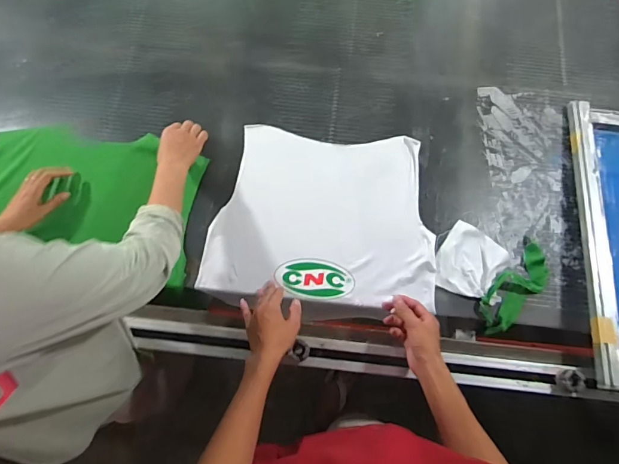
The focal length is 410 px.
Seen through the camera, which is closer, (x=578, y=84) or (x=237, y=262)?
(x=237, y=262)

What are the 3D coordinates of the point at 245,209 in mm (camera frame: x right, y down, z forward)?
(-128, -45, 838)

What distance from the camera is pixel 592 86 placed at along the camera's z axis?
94.0cm

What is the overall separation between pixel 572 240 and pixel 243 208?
66.9cm

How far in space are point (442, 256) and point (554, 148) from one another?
365 millimetres

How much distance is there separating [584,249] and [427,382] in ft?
1.432

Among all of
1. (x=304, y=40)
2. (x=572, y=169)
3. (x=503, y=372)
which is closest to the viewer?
(x=503, y=372)

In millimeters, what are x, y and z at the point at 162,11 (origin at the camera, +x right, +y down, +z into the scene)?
(-348, -525, 995)

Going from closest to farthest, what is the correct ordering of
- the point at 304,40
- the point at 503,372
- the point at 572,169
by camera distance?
the point at 503,372, the point at 572,169, the point at 304,40

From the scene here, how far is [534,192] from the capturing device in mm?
857

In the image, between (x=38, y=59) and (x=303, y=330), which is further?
(x=38, y=59)

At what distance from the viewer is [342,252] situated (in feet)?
2.703

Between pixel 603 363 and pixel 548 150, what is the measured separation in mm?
447

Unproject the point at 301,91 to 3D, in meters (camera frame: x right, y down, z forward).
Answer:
(-0.017, -0.315, 0.928)

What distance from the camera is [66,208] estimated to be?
848 mm

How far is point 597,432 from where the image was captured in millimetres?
1683

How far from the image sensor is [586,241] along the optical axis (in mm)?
795

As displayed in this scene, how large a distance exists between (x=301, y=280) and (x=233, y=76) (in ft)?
1.591

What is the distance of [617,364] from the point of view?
69.6cm

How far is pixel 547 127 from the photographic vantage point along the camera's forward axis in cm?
90.3

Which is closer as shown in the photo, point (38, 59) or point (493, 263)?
point (493, 263)

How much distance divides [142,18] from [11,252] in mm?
785

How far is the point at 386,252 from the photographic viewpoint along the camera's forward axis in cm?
82.1
